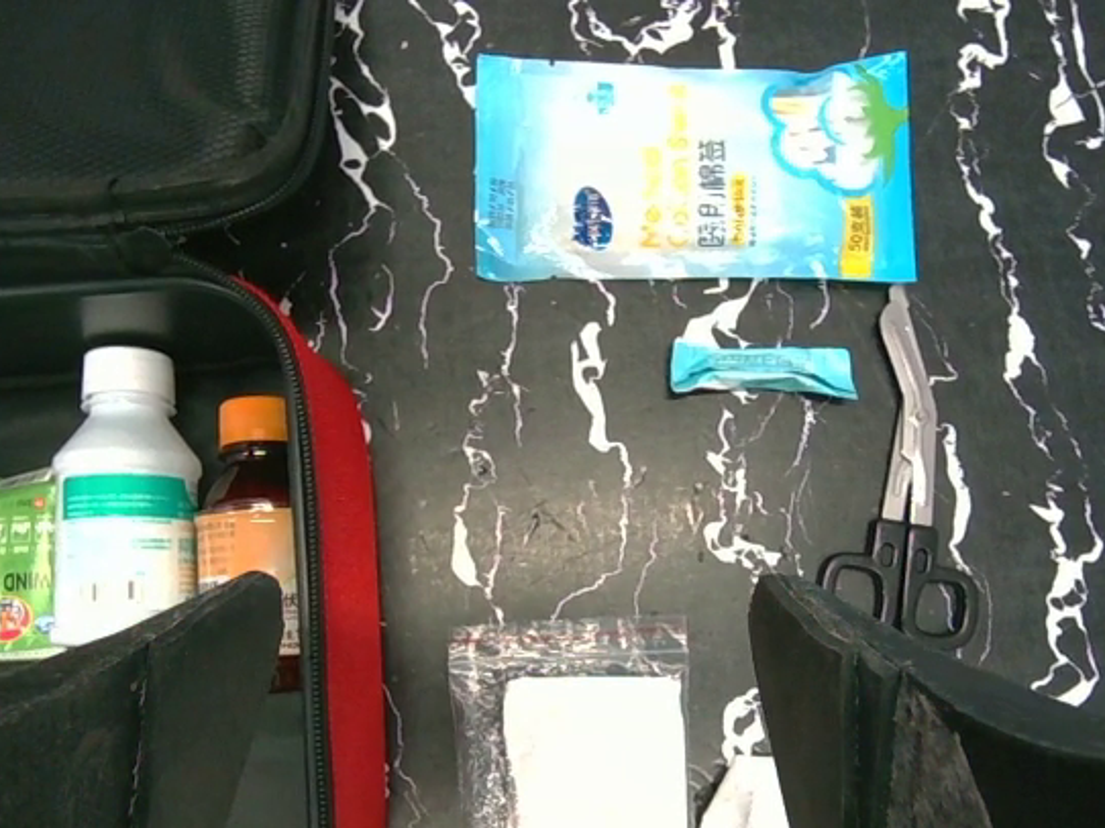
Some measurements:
Need the farther of the blue packet seen at (618, 172) and the green label seen at (141, 498) from the camera.

The blue packet.

will need to grip the blue packet seen at (618, 172), how wide is it
A rough figure will do.

Approx. 8 centimeters.

Work out how long the blue packet seen at (618, 172) is. A rough figure will do.

Approx. 18 centimeters.

Find the real distance, not the image one, between the green label seen at (141, 498) and the blue packet seen at (618, 172). A rough figure will do.

Approx. 21 centimeters.

